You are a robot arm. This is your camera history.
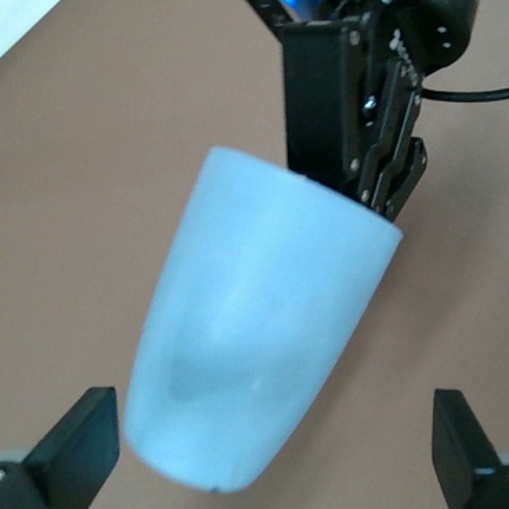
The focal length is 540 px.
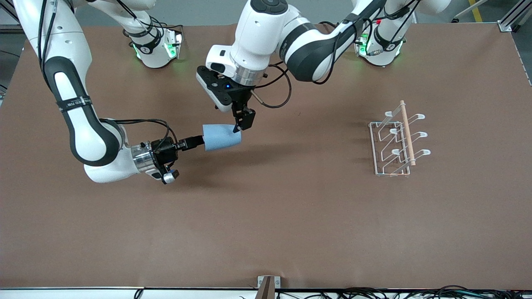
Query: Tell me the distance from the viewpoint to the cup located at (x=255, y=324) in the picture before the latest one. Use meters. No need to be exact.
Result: 0.20
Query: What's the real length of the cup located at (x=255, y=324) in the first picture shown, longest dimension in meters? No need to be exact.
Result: 0.13
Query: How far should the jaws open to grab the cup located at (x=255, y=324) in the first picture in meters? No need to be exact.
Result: 0.08
